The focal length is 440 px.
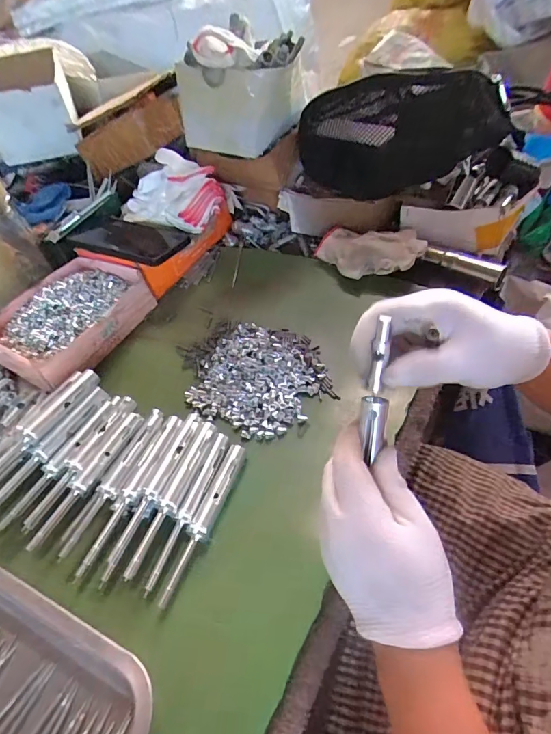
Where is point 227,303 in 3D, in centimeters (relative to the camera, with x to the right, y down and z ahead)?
(-6.2, -8.3, 57.3)

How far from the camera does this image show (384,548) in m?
0.253

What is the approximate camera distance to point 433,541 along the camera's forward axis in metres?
0.266

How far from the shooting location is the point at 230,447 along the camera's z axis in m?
0.417

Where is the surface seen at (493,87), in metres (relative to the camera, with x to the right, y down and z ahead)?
(0.258, -0.331, 0.525)

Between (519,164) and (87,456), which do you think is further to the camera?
(519,164)

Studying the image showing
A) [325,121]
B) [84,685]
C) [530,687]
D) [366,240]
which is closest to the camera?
[530,687]

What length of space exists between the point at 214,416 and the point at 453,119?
47.0cm

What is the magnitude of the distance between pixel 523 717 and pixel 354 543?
0.523 feet

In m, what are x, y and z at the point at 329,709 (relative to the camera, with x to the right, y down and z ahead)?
(0.052, 0.329, 0.426)

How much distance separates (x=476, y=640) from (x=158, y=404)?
0.364 metres

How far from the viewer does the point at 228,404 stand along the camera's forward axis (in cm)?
46.2

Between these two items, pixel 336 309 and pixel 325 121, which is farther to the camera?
pixel 325 121

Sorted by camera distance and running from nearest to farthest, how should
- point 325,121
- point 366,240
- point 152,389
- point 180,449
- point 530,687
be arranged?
point 530,687
point 180,449
point 152,389
point 366,240
point 325,121

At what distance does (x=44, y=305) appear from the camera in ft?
1.795

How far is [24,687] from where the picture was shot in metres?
0.326

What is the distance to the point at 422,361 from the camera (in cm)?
28.2

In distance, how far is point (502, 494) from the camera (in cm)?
48.9

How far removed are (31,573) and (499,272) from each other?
1.833ft

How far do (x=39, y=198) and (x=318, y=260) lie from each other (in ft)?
1.397

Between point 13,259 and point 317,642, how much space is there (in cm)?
58.5

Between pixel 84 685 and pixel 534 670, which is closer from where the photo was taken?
pixel 534 670

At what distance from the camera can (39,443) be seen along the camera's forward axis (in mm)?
416
